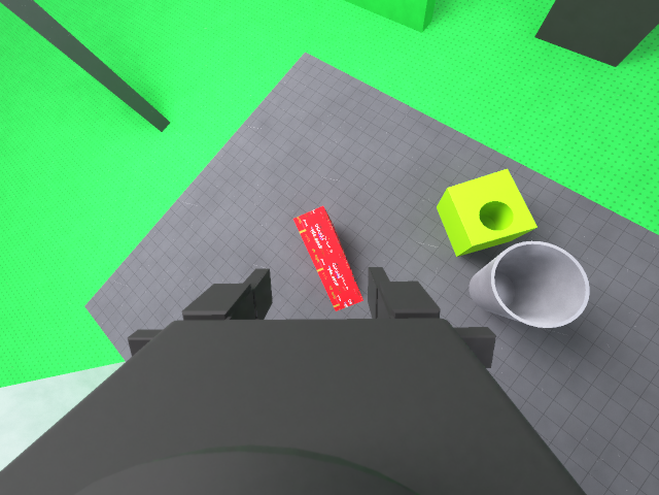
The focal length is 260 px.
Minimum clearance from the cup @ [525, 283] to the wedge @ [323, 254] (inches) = 5.5
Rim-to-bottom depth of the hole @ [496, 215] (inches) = 1.8
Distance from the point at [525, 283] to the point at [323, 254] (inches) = 9.7
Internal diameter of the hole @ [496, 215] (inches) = 1.4
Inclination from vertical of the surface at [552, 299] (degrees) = 7
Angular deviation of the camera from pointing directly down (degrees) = 17
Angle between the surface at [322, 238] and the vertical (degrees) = 61
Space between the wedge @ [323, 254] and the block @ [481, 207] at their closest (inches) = 5.5
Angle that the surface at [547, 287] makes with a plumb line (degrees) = 7
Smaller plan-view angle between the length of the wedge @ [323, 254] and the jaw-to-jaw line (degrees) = 70
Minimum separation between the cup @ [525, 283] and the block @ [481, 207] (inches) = 0.7
